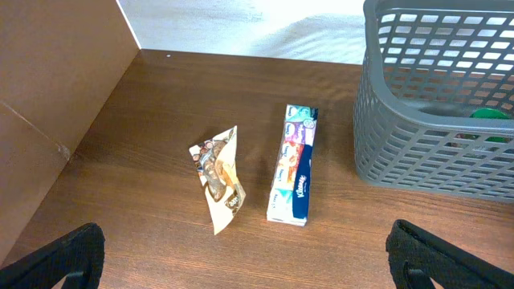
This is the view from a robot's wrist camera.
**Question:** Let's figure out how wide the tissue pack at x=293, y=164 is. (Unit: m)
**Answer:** I'd put it at 0.07 metres.

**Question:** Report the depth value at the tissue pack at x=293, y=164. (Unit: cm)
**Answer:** Its depth is about 52 centimetres.

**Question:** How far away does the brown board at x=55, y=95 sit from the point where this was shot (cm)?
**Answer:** The camera is 57 centimetres from the brown board at x=55, y=95.

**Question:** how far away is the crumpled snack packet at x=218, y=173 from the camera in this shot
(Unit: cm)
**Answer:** Estimated at 53 centimetres.

